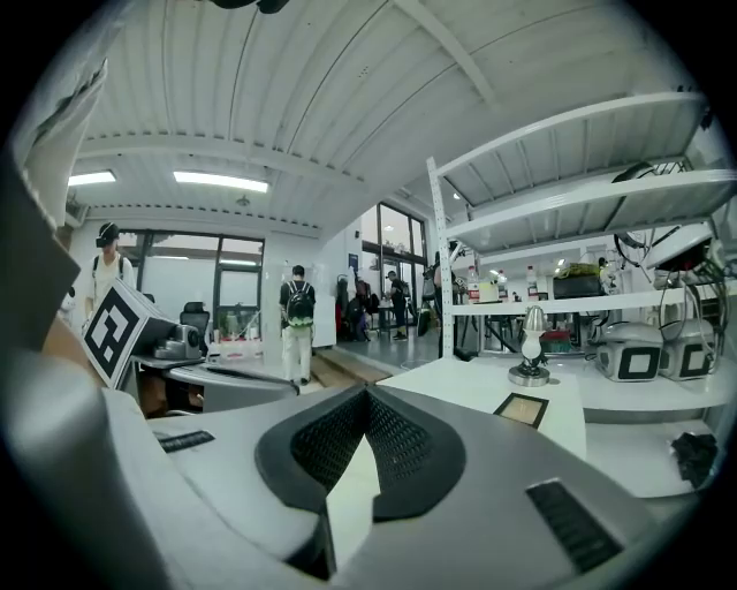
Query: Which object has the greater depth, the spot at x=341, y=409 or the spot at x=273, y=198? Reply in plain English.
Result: The spot at x=273, y=198 is the more distant one.
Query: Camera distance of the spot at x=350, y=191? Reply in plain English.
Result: The spot at x=350, y=191 sits about 2.49 m away.
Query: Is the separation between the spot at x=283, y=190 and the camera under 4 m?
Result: Yes.
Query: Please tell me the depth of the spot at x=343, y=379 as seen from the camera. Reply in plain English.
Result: About 2.05 m.
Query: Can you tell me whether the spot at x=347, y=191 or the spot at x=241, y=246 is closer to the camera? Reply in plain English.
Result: The spot at x=347, y=191 is nearer the lens.
